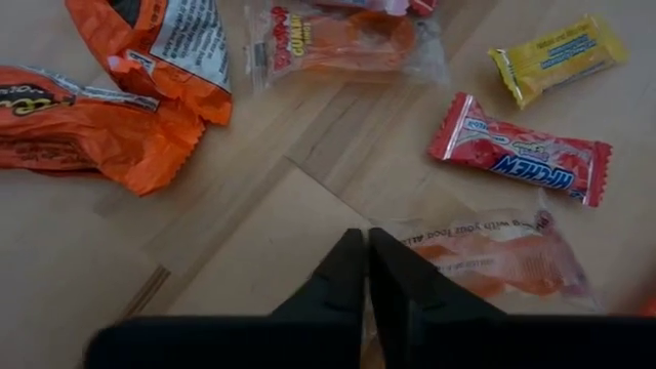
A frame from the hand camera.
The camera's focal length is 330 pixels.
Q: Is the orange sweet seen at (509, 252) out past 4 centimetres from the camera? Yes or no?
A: Yes.
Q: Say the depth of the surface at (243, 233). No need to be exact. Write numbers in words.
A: Eleven centimetres.
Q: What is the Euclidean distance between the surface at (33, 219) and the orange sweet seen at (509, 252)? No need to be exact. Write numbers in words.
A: Fifteen centimetres.
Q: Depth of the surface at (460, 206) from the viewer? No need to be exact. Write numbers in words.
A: Twelve centimetres.
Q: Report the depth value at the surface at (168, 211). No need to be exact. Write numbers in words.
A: Eleven centimetres.
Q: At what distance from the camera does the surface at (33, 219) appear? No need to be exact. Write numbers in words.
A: Ten centimetres.
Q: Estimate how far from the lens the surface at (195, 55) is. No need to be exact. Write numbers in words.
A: Eleven centimetres.
